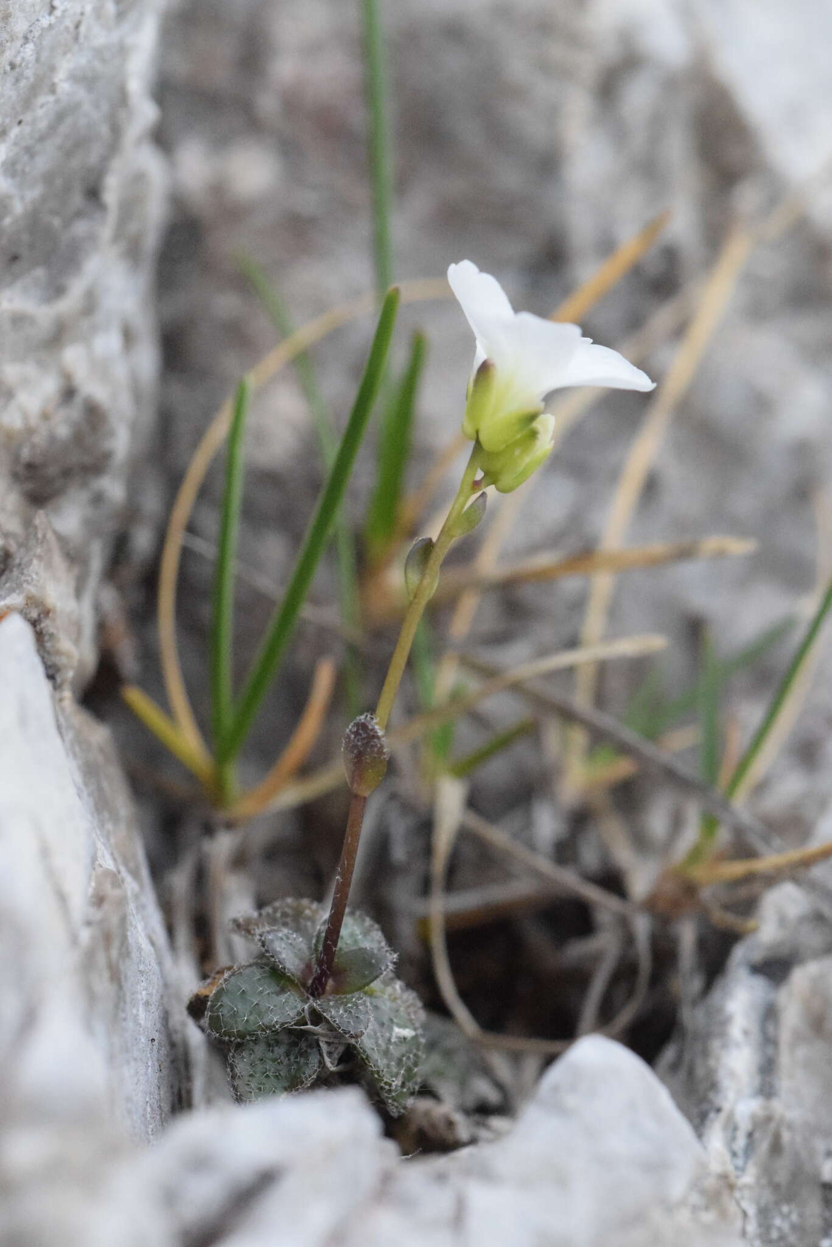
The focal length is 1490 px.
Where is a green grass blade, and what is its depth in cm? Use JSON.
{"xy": [313, 537], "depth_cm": 9.7}
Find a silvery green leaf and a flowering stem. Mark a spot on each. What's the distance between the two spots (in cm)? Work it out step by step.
Silvery green leaf: at (392, 1043), depth ≈ 8.4 cm
Flowering stem: at (381, 724), depth ≈ 8.2 cm
Offset across the image ≈ 1.8 cm
Depth offset = 8.4 - 8.2 = 0.2 cm
Total distance = √(offset across the image² + depth offset²) = √(1.8² + 0.2²) = 1.8 cm
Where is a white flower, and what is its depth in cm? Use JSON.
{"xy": [525, 359], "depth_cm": 7.6}
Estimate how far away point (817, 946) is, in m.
0.101
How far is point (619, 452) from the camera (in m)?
0.144
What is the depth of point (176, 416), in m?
0.133
